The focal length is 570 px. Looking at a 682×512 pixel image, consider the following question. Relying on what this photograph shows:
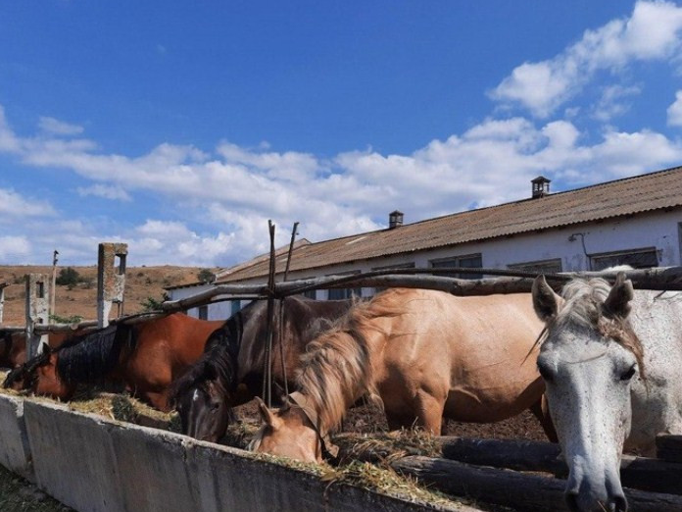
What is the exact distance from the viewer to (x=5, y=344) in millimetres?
11242

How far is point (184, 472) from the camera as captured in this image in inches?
131

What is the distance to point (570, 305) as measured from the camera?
2614 mm

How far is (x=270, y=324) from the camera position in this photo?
15.1 ft

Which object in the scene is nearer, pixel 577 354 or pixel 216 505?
pixel 577 354

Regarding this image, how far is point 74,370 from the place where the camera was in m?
7.28

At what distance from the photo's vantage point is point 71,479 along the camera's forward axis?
15.3 feet

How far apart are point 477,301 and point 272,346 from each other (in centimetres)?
194

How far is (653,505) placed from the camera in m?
2.08

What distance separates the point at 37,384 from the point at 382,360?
5.32 metres

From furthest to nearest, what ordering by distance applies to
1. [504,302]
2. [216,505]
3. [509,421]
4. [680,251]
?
[680,251], [509,421], [504,302], [216,505]

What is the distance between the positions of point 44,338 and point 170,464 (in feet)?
23.6

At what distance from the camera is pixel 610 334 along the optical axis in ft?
8.09

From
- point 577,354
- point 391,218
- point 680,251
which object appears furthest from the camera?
point 391,218

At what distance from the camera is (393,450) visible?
9.57ft

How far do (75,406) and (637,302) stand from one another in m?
4.92

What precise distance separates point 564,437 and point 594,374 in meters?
0.29

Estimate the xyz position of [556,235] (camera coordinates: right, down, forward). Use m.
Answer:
(4.89, -0.45, 12.75)

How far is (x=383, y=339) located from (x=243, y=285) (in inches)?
70.7

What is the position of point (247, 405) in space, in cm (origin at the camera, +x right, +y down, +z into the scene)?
(-137, 219, 824)

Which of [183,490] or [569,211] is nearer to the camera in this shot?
[183,490]

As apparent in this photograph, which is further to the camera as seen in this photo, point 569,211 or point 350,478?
point 569,211

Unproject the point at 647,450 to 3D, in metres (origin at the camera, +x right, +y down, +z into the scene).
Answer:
(1.88, 1.19, 3.40)
